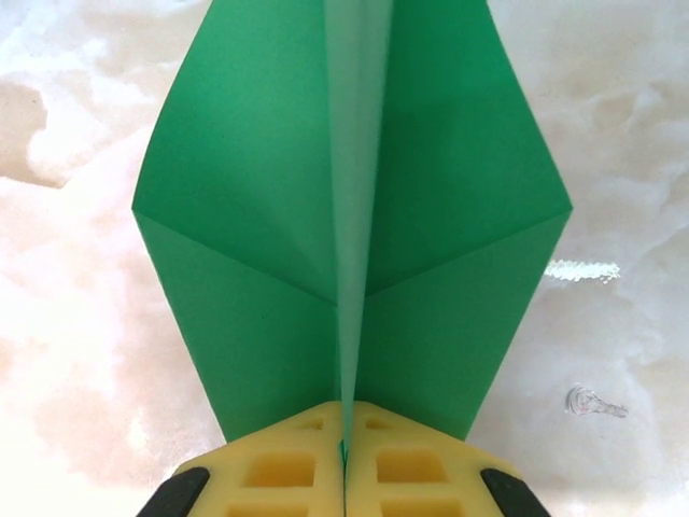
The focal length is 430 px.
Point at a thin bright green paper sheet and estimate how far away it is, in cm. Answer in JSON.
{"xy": [352, 207], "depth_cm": 8.1}
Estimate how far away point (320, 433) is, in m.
0.07
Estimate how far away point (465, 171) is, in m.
0.08
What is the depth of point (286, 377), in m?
0.10
